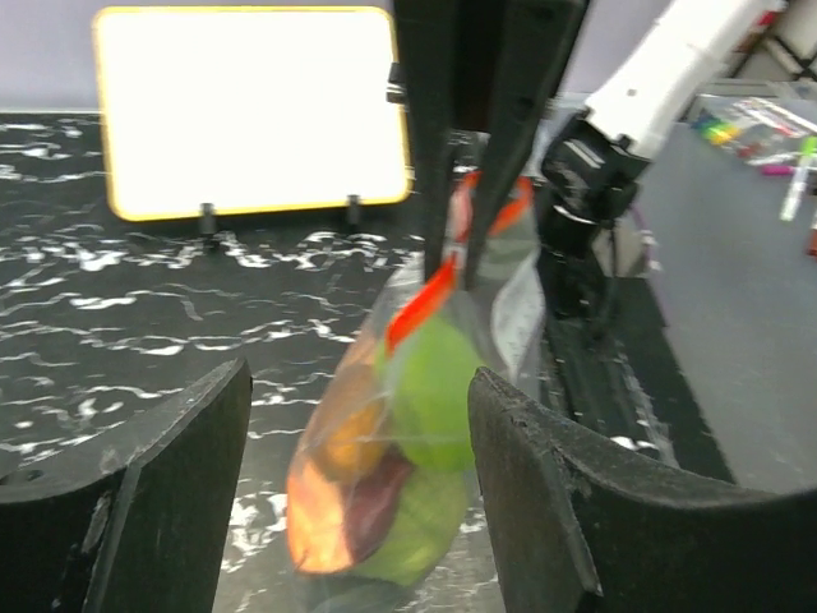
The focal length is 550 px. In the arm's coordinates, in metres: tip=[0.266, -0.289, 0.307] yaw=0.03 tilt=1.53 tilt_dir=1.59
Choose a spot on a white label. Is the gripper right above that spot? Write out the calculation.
White label: pixel (518, 300)
Going straight down, the gripper lands at: (322, 555)
Offset right in the image ≈ 0.095 m
Offset up in the image ≈ 0.110 m
Image right, in the arm's axes = (cos(yaw), sin(yaw)) = (cos(0.03), sin(0.03)) = (1.000, 0.030)
Image up, in the arm's axes = (-sin(yaw), cos(yaw)) = (-0.030, 1.000)
Move = offset right × image right + offset up × image up = 0.095 × (1.000, 0.030) + 0.110 × (-0.030, 1.000) = (0.092, 0.113) m
Target = tip + move = (0.266, -0.289) + (0.092, 0.113) = (0.358, -0.176) m
Distance to move = √(0.092² + 0.113²) = 0.146 m
Lined up (within 0.02 m)? 0.146 ≥ 0.02, so no
